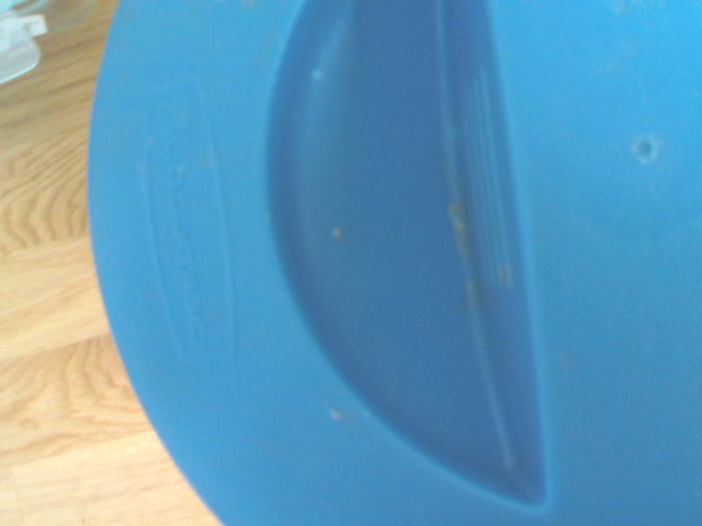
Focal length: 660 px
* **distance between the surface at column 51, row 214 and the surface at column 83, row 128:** 4.5 cm
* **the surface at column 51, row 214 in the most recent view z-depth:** 32.8 cm
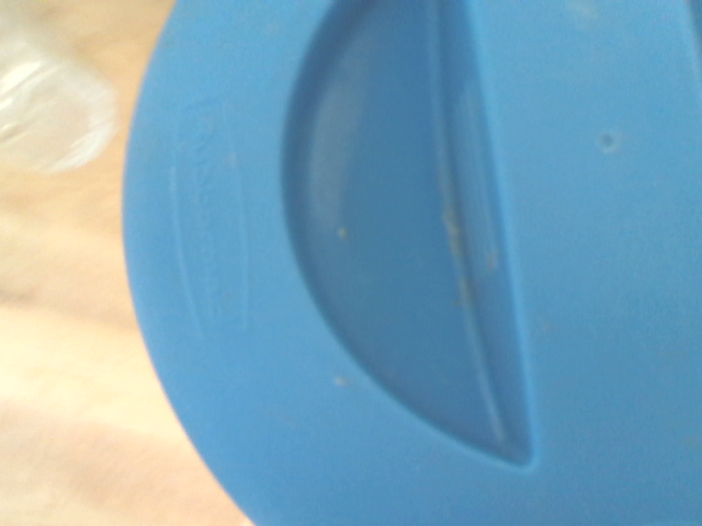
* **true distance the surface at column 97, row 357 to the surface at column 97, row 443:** 5.0 cm
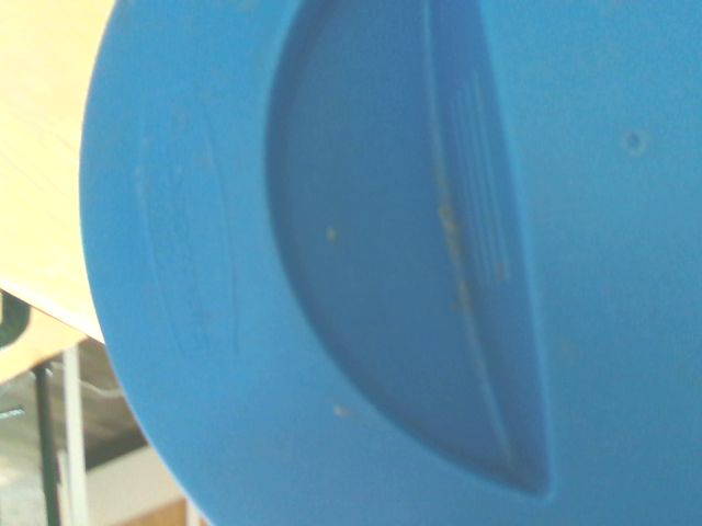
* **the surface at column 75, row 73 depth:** 34.9 cm
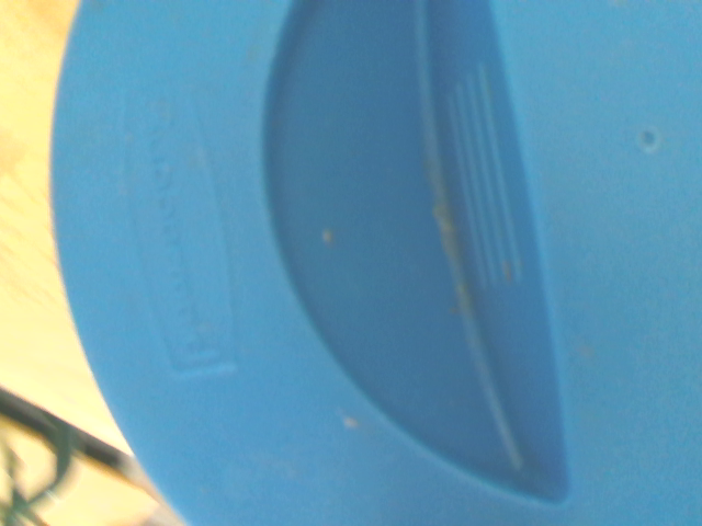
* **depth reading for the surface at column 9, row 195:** 41.3 cm
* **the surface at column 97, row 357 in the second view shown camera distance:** 39.0 cm
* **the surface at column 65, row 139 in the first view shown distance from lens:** 33.0 cm
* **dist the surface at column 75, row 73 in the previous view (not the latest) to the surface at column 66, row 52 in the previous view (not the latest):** 1.3 cm
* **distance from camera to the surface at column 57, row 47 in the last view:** 37.6 cm
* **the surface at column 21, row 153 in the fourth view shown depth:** 40.1 cm
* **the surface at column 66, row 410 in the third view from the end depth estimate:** 39.1 cm
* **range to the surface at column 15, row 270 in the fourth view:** 44.0 cm
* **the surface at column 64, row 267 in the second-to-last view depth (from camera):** 46.1 cm
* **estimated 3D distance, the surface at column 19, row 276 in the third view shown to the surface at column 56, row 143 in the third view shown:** 12.6 cm
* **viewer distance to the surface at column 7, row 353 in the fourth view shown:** 46.9 cm
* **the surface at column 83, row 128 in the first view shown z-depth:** 33.0 cm
